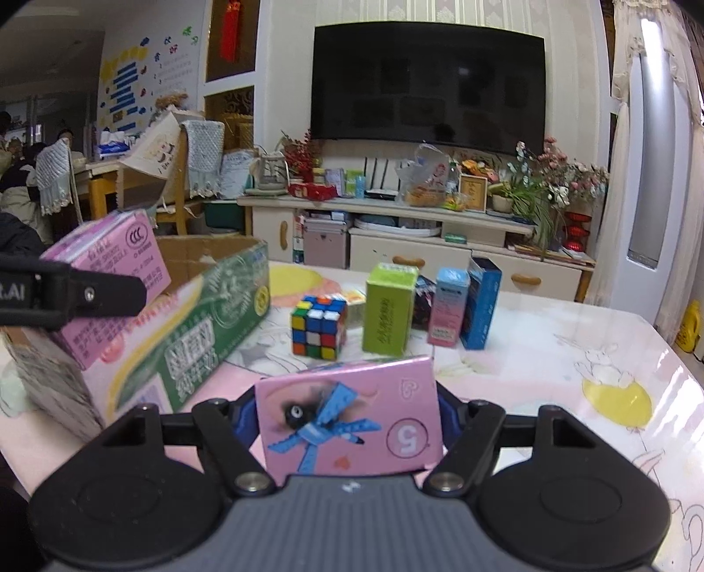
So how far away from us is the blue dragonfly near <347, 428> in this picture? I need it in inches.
The blue dragonfly near <347, 428> sits about 3.9 in away.
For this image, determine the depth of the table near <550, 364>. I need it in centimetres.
That's 33.6 cm.
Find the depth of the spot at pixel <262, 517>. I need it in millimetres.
Estimated at 48 mm.
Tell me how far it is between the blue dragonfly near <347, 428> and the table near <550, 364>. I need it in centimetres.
Close to 33.7 cm.
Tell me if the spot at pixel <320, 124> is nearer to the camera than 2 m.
yes
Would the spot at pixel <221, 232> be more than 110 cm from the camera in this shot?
yes
